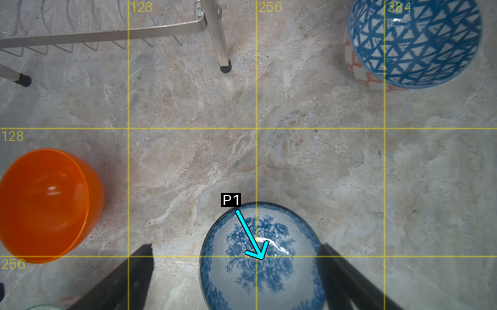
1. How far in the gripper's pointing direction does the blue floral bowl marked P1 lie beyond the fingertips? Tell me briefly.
Close to 69 mm.
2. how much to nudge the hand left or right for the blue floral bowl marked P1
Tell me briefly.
Should be 32 mm right.
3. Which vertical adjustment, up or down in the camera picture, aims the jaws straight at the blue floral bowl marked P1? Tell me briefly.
Down.
